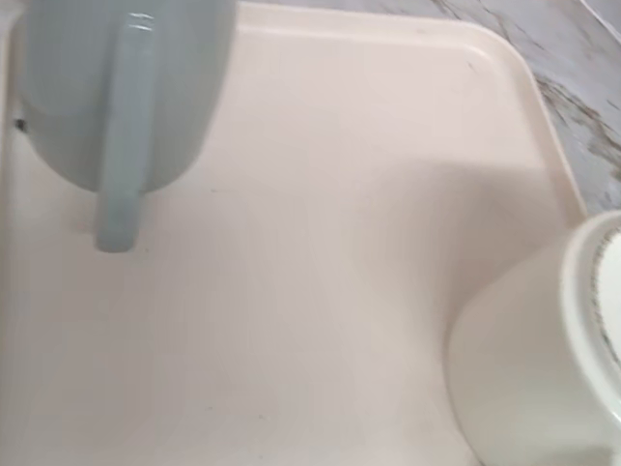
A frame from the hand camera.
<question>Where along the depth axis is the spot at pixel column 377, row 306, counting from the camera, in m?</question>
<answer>0.279</answer>
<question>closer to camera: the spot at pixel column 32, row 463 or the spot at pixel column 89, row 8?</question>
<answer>spot at pixel column 89, row 8</answer>
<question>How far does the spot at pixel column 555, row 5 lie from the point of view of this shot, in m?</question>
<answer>0.404</answer>
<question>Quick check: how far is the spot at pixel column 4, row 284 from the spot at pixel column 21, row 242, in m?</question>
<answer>0.016</answer>
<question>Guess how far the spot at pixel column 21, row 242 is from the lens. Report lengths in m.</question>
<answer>0.239</answer>
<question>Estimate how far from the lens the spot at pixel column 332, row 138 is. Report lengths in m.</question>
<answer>0.305</answer>
